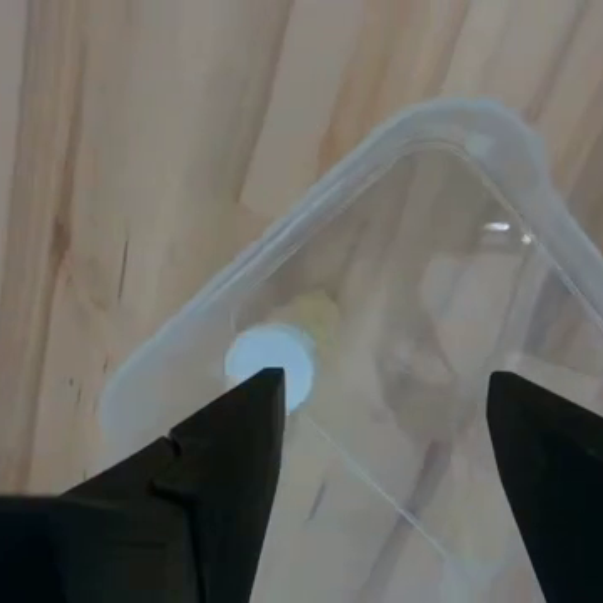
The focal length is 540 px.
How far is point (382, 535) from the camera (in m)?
0.252
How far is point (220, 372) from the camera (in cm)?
23.0
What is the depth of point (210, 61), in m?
0.190
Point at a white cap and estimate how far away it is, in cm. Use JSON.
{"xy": [273, 344], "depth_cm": 15.3}
